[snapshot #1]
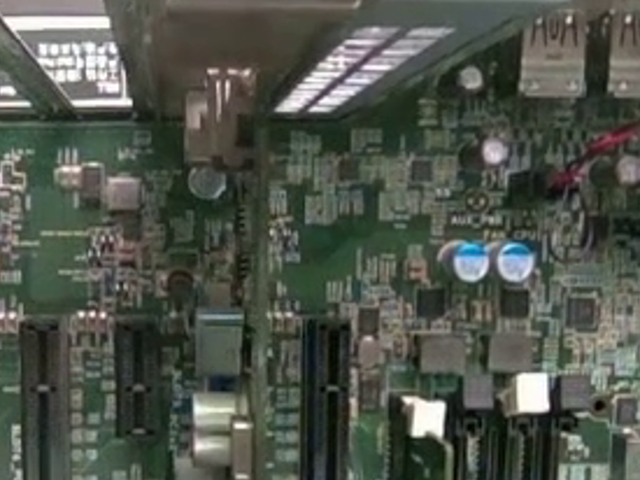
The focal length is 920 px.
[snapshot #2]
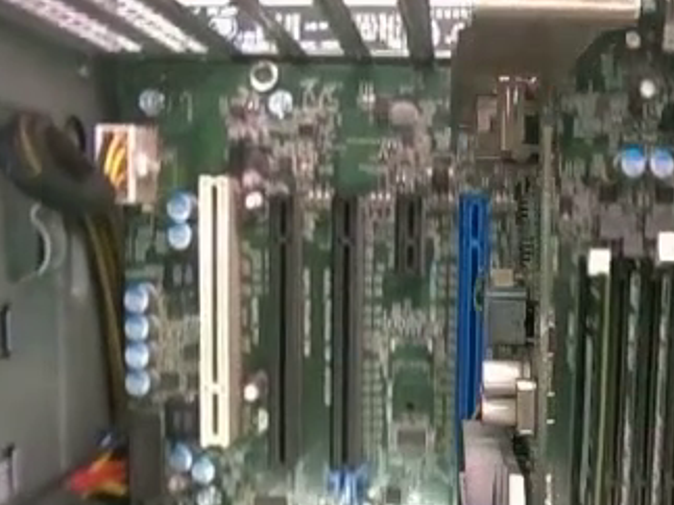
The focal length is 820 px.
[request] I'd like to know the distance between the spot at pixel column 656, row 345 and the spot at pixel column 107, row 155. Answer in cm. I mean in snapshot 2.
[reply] As the crow flies, the spot at pixel column 656, row 345 to the spot at pixel column 107, row 155 is 18.0 centimetres.
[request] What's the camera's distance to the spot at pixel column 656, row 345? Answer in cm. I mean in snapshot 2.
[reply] The camera's distance to the spot at pixel column 656, row 345 comes out to 25.7 centimetres.
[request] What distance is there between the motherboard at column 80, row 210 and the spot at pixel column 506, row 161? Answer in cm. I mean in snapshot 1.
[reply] From the motherboard at column 80, row 210 to the spot at pixel column 506, row 161 it is 9.3 centimetres.
